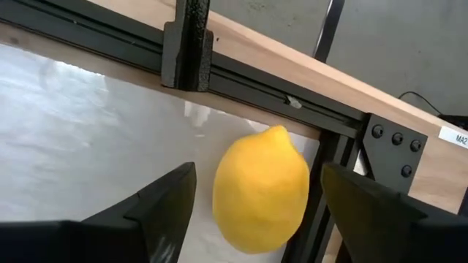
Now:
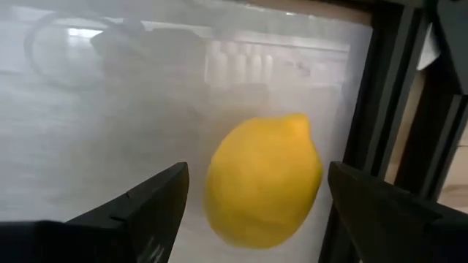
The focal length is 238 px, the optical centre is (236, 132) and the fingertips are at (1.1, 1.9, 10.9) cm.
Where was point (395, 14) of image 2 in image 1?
[335, 136]
